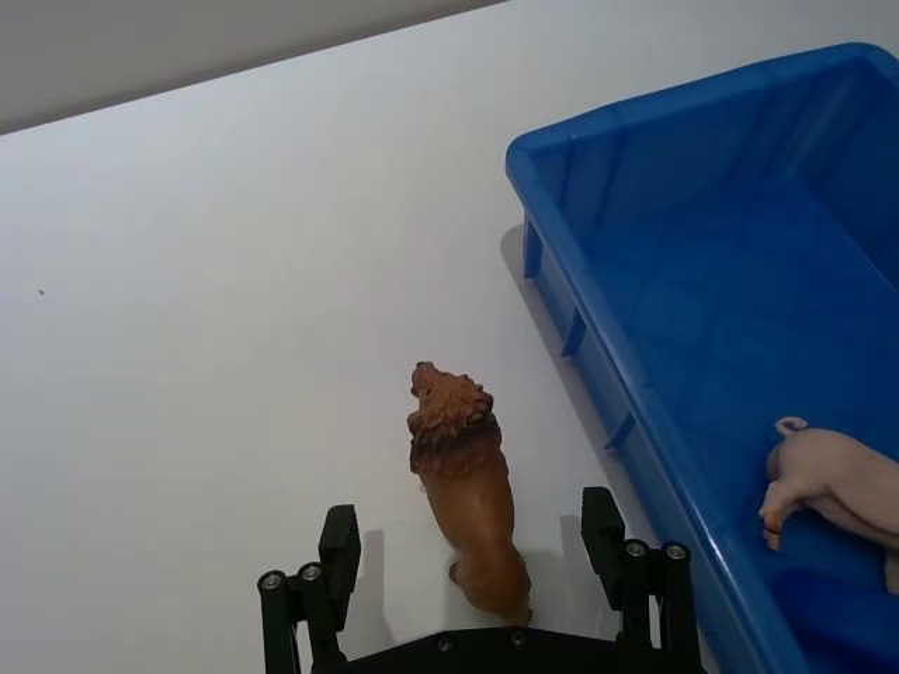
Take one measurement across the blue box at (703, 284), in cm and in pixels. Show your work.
True span ~ 21.2 cm
Edges: (703, 80), (703, 626)
Span in the image = 626 - 80 = 546 px
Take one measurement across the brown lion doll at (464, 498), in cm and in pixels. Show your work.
True span ~ 7.5 cm
Edges: (439, 371), (487, 611)
Span in the image = sqrt((487 - 439)**2 + (611 - 371)**2) = 245 px
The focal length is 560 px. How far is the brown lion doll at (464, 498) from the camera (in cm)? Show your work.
Distance from the camera = focal length * true span / span in the image = 560 * 7.5 / 245 = 17.1 cm
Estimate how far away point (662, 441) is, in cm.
15.8
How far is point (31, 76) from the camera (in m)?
0.328
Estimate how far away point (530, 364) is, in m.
0.254
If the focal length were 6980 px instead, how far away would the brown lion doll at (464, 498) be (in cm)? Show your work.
Distance from the camera = focal length * true span / span in the image = 6980 * 7.5 / 245 = 213.7 cm
